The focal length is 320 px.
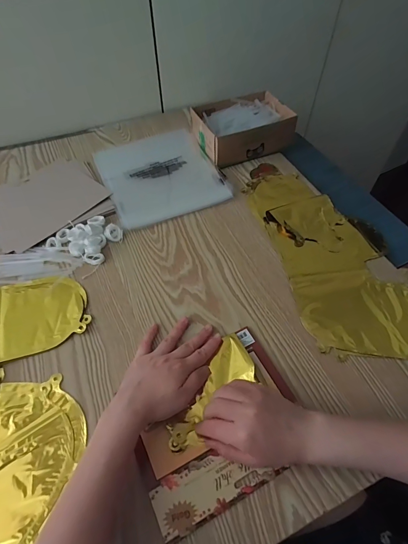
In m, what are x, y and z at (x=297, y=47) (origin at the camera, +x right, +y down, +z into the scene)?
(0.246, -0.593, 0.847)

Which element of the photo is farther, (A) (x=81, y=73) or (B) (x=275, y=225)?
(A) (x=81, y=73)

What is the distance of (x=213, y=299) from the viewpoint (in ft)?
1.566

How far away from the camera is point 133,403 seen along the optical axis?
0.338 meters

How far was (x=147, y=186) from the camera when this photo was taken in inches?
24.23

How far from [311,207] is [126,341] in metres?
0.386

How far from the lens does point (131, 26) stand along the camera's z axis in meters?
0.651

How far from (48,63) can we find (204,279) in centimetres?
52.6

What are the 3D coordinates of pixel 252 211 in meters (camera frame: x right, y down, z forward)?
(0.088, -0.110, 0.584)

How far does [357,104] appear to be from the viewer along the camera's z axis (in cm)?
124.6

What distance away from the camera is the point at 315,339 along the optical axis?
17.25 inches

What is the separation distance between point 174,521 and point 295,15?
3.399 feet

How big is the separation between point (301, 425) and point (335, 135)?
1.322 m

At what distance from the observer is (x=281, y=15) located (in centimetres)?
80.3

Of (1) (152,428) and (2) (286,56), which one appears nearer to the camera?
(1) (152,428)

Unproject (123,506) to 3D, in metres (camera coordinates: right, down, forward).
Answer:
(-0.083, 0.242, 0.332)

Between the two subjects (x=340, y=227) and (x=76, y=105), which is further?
(x=76, y=105)

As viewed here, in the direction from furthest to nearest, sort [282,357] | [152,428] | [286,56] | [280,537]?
[286,56], [282,357], [152,428], [280,537]

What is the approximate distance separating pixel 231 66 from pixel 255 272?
70.0 centimetres

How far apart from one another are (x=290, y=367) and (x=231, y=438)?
131 millimetres

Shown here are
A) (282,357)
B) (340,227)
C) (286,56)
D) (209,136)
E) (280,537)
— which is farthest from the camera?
(286,56)

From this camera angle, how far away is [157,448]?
0.362m

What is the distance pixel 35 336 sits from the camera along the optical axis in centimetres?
44.0
